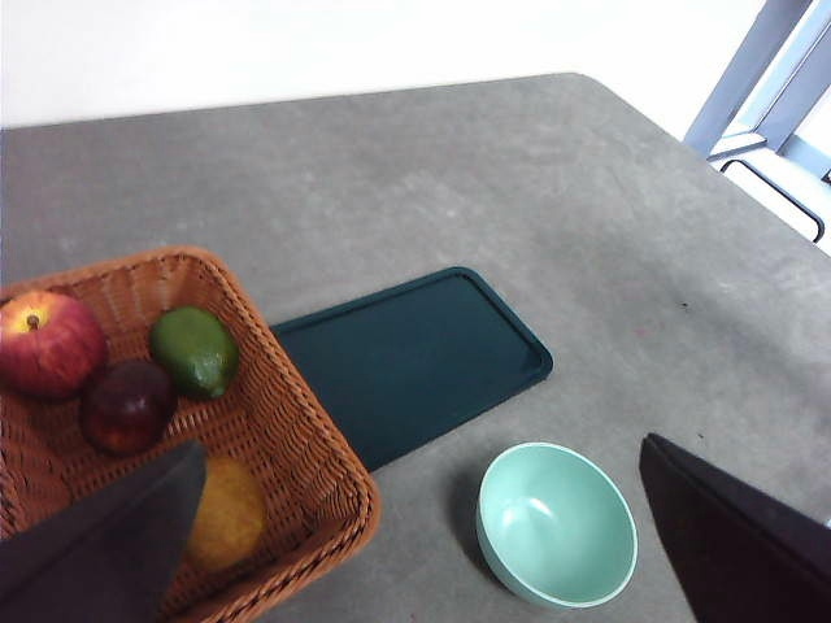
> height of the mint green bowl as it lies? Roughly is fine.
47 mm.
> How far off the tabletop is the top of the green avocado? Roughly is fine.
64 mm.
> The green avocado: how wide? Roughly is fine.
52 mm.
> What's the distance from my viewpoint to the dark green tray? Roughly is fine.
543 mm.
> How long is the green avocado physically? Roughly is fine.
74 mm.
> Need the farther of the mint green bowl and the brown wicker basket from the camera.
The mint green bowl.
